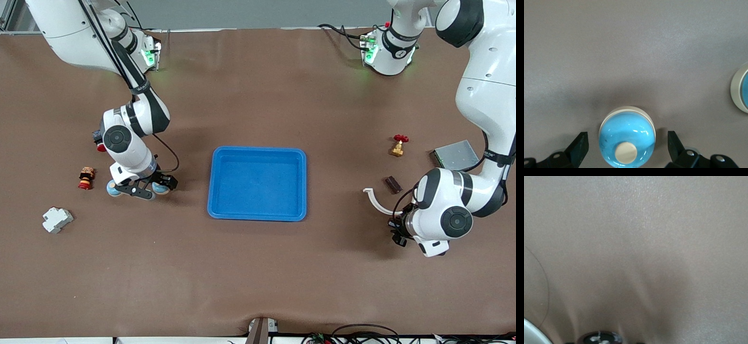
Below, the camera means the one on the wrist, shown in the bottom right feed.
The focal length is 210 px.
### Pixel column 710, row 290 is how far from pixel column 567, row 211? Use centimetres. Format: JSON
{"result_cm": 10.9}

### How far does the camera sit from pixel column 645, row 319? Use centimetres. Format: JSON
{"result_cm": 14.7}

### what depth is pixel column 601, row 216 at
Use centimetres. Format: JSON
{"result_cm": 14.4}

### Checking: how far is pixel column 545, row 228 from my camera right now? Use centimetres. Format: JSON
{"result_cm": 14.8}

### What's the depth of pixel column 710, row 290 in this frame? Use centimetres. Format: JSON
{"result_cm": 14.2}

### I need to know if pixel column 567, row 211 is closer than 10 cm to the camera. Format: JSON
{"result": false}

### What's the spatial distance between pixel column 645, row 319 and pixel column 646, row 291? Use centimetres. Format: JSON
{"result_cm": 2.0}

